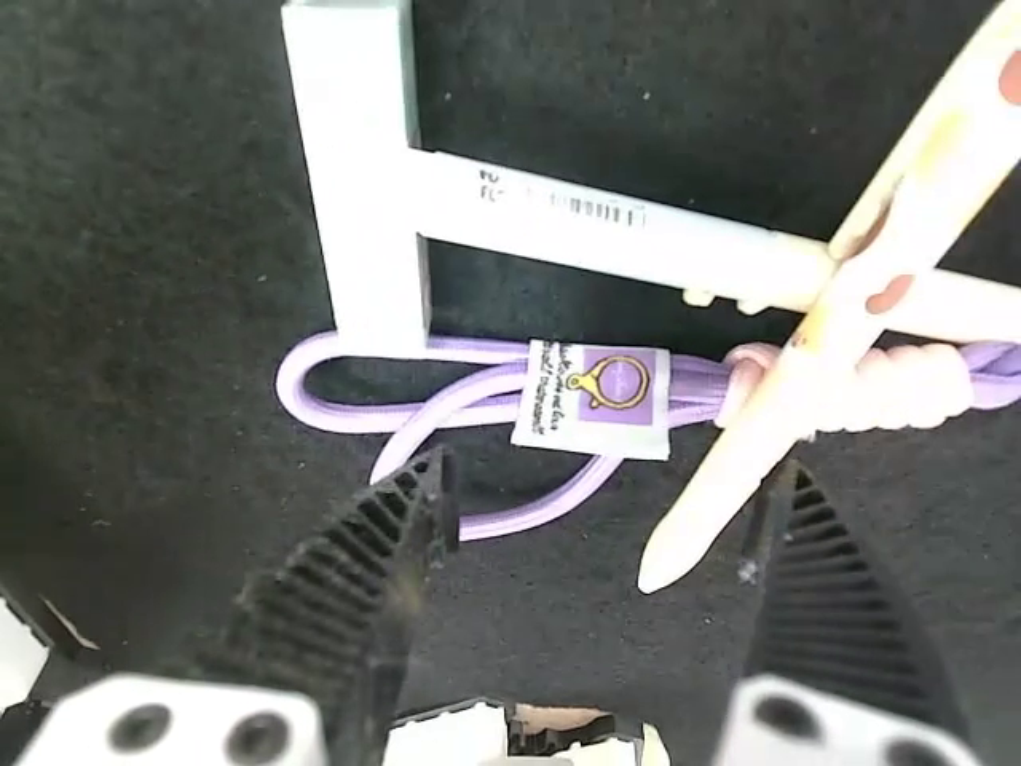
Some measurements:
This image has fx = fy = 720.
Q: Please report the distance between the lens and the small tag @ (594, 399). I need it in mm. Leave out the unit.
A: 147
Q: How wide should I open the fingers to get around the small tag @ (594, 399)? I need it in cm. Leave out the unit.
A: 3.0
